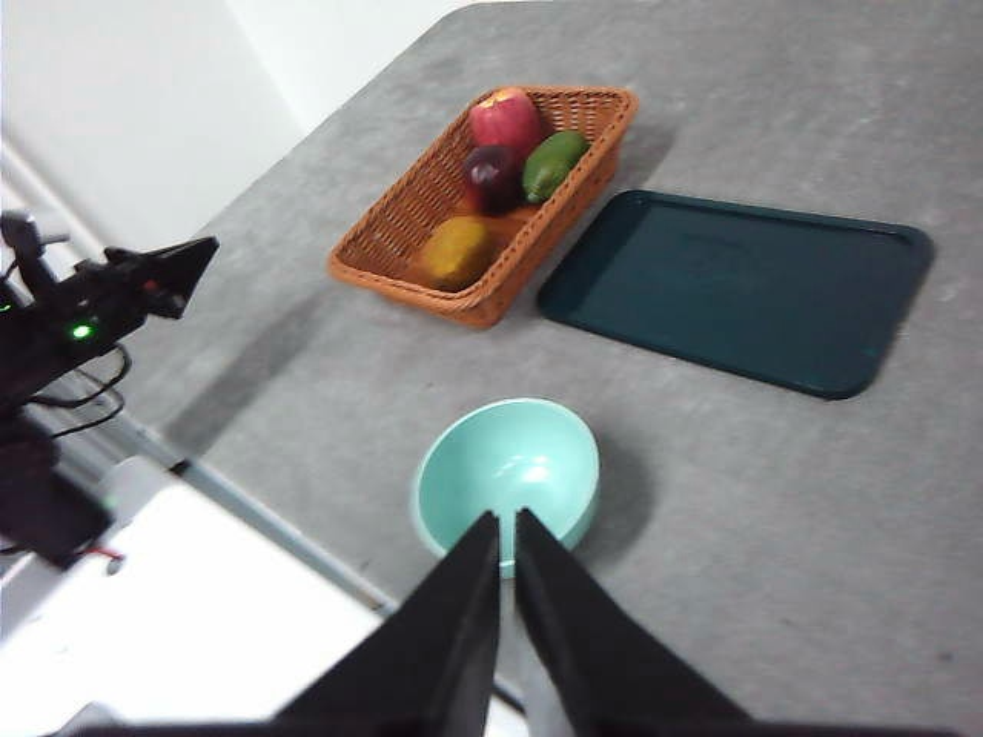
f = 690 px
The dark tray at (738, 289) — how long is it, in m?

0.271 m

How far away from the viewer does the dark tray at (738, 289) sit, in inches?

21.0 in

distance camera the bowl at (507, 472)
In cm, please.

48.2 cm

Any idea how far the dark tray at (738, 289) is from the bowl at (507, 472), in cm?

22.8 cm

